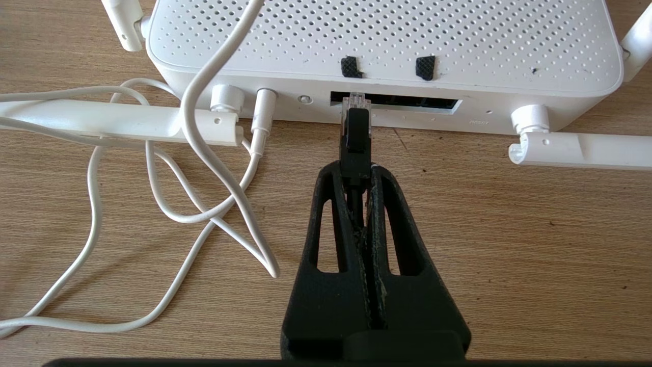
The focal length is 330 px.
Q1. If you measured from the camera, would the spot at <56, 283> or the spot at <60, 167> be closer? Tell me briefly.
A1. the spot at <56, 283>

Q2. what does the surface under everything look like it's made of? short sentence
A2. It looks like wood or a wood-grain laminate.

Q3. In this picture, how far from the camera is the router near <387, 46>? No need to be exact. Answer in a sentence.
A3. I'd estimate 0.13 metres.

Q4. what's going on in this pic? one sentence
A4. A black gripper is holding a clear plug at a port on the back of a white router, with white cables lying to the left.

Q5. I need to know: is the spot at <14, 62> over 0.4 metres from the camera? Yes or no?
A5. no

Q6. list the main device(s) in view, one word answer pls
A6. Router

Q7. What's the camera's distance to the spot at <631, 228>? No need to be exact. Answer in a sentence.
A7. I'd estimate 0.15 metres.

